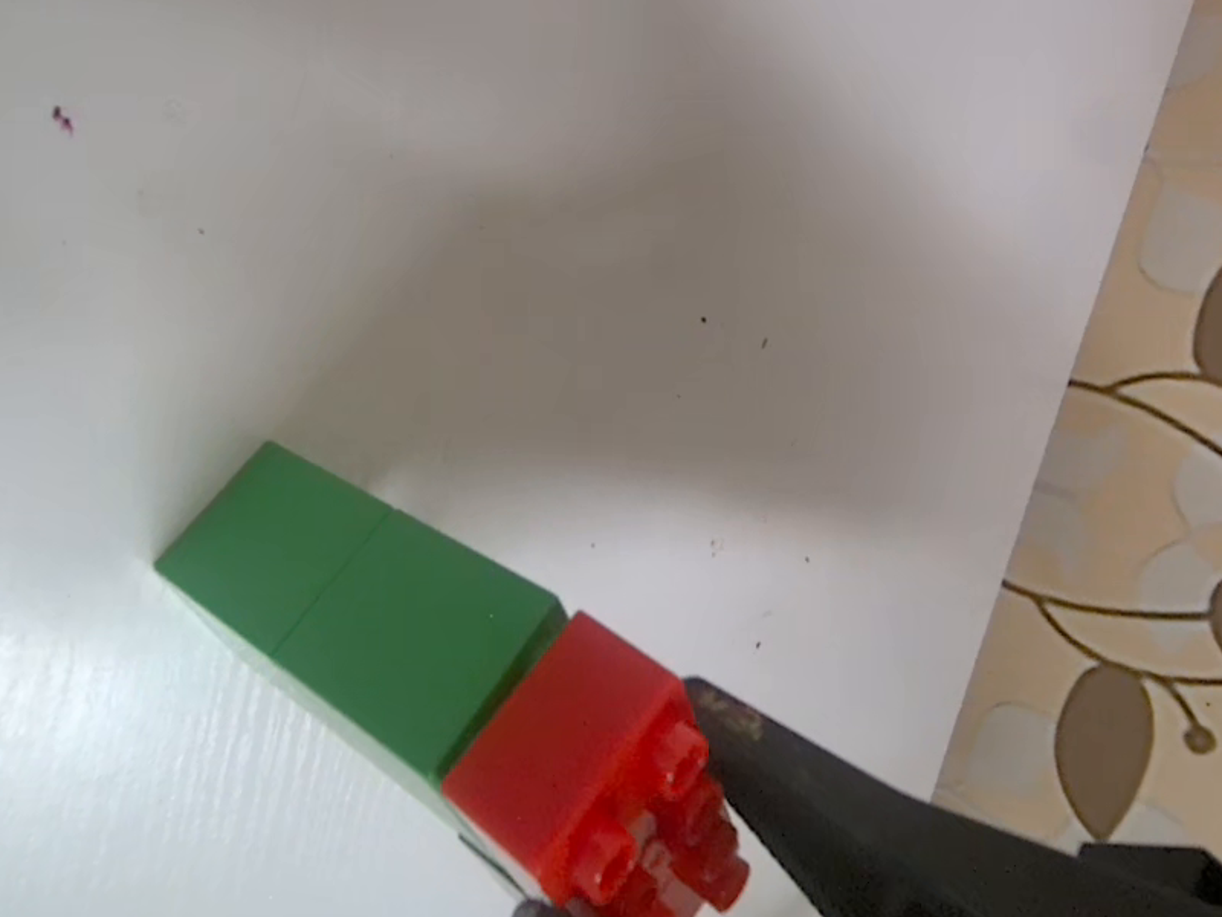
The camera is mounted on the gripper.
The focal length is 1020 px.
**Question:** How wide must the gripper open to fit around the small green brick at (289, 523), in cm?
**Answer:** 3.1 cm

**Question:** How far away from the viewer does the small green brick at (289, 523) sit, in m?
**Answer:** 0.184 m

